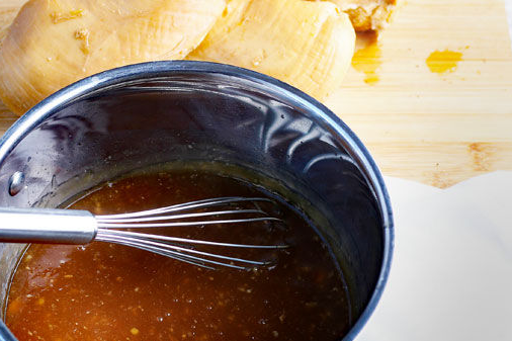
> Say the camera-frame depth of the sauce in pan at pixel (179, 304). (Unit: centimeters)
About 64.3 cm.
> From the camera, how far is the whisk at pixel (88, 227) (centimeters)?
About 57.5 cm.
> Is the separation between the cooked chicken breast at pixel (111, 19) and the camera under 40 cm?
No.
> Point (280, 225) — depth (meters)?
About 0.681 m.
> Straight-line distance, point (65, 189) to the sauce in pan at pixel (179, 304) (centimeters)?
About 10.3 cm.
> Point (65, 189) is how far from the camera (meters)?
About 0.702 m.
